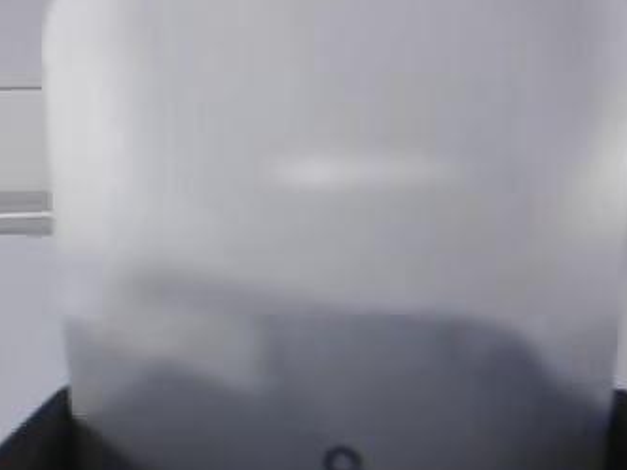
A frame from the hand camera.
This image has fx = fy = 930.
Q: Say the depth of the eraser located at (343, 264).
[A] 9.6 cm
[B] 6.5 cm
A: A
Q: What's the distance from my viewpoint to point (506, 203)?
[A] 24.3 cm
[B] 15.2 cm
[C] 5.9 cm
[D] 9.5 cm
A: D
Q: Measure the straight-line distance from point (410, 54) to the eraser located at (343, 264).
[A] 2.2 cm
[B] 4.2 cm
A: A
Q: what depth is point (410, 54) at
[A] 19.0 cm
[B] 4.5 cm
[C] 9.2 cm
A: C
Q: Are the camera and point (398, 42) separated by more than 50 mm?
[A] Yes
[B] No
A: A
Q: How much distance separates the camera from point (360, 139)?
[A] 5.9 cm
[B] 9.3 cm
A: B
